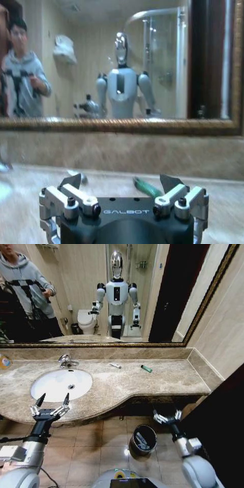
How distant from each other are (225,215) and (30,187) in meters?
0.61

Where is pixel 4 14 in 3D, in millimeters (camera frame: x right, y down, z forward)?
(-1468, -1005, 1988)

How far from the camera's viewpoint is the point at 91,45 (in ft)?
9.57

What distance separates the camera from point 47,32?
2208 mm

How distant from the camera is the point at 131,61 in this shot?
8.641 ft

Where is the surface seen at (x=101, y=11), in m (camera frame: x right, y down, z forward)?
(-0.329, -1.337, 2.694)

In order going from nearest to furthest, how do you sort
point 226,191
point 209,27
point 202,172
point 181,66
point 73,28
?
point 226,191, point 202,172, point 209,27, point 181,66, point 73,28

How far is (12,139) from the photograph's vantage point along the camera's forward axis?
780 millimetres

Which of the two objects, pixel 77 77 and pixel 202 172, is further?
pixel 77 77

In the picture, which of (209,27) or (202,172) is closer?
(202,172)

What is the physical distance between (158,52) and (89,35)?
51.49 inches

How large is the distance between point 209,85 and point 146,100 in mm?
532

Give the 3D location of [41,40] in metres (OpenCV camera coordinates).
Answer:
(-1.037, -0.785, 2.094)

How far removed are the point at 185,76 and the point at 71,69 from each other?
1928 millimetres

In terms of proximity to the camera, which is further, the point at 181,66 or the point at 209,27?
the point at 181,66

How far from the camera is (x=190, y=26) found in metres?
1.59

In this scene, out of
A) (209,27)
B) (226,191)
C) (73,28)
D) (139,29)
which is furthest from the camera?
(73,28)

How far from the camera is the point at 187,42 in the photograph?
1.62 m

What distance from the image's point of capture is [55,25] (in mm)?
2393

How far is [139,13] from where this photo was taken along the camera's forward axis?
2244 millimetres

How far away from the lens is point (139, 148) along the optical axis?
69.3cm

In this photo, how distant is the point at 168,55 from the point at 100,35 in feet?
4.17

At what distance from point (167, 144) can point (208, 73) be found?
103.5 centimetres
